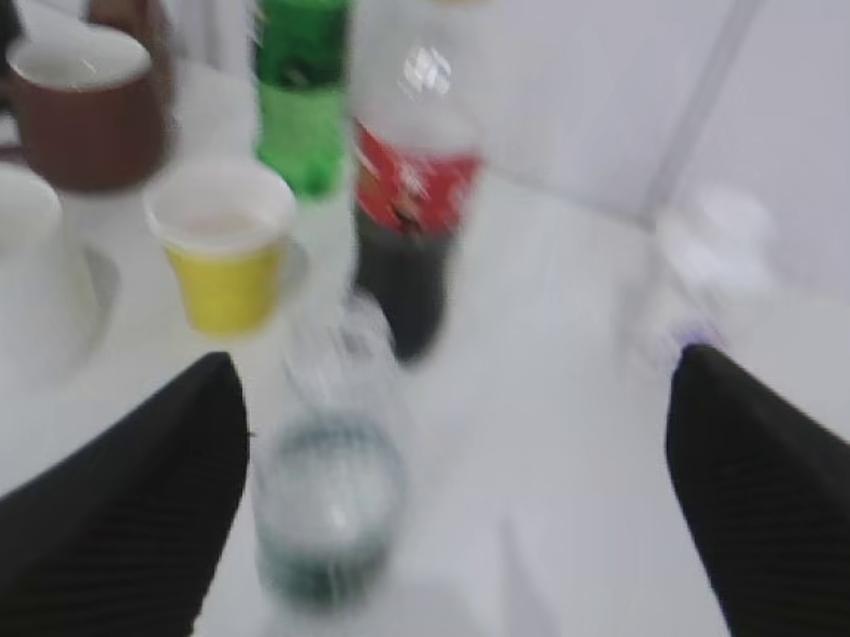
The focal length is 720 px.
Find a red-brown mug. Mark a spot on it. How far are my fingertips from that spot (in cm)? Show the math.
Where the fingertips would meet: pixel (463, 407), depth: about 12.1 cm
Red-brown mug: pixel (87, 108), depth: about 48.3 cm
Forward = object depth - fingertip depth = 48.3 - 12.1 = 36.2 cm
Right of the fingertips: about -25.1 cm
Down from the fingertips: about -12.2 cm
Distance = sqrt(forward^2 + right^2 + down^2) = sqrt(36.2^2 + (-25.1)^2 + (-12.2)^2) = 45.7 cm
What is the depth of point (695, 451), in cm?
11.1
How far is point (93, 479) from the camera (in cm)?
8.1
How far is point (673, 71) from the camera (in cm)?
53.6
